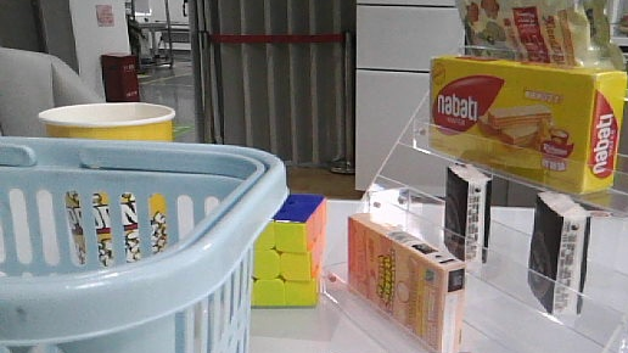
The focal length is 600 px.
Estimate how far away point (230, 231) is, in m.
0.258
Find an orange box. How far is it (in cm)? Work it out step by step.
Location: (537, 123)
Edges: (519, 175), (530, 65)
Size in pixels = sqrt((530 - 519)^2 + (175 - 65)^2) = 111 px
Physical size ≈ 8.9 cm
Distance = focal length * physical size / size in pixels = 600 * 8.9 / 111 = 48.1 cm
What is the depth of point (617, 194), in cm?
46.8
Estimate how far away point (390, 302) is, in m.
0.546
